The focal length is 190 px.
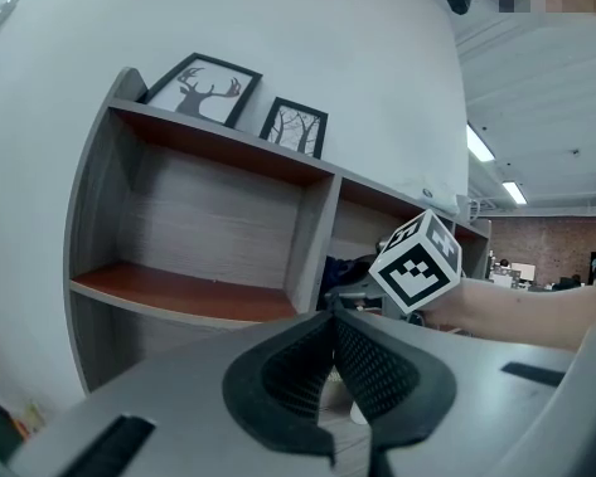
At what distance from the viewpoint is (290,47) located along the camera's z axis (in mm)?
315

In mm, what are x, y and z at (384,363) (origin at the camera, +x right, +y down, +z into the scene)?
(34, 53, 67)

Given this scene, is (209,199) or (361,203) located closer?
(209,199)

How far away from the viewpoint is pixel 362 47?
1.183 feet

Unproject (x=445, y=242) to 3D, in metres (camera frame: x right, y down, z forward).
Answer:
(0.148, 0.008, 0.157)

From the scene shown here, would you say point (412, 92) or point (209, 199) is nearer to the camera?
point (209, 199)

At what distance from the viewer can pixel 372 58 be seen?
1.224ft

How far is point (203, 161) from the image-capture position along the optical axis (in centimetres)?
30.3

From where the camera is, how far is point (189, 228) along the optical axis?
1.024ft

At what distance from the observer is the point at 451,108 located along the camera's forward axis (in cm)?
49.3

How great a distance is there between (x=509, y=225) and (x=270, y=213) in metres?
5.642

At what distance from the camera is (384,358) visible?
0.222ft

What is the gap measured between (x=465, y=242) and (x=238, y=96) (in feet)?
2.410

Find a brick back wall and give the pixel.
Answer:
[555, 235]

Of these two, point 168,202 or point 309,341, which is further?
point 168,202

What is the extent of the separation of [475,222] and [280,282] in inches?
24.16

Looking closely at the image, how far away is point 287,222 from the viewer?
0.360 meters

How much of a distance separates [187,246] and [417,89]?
77.3cm
